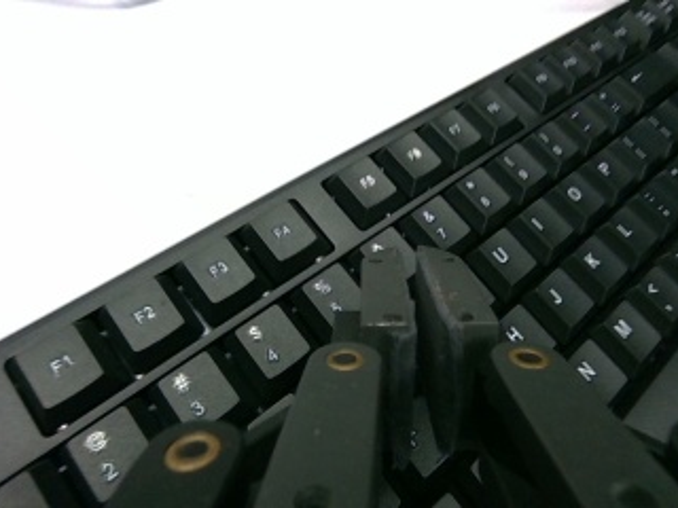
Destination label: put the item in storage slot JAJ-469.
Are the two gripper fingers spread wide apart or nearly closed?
The two gripper fingers are nearly closed, with only a narrow gap between them.
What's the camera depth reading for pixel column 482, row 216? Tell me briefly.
It's about 12.9 cm away.
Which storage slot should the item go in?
Slot JAJ-469
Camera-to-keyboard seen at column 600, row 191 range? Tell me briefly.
About 14.0 cm.
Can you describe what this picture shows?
A dark robotic gripper is positioned over a black keyboard that sits on a bright white surface.
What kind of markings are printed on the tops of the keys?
White letters, numbers and symbols
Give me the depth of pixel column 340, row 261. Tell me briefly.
Looks like 12.1 cm.
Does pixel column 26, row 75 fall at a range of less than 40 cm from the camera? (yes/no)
yes
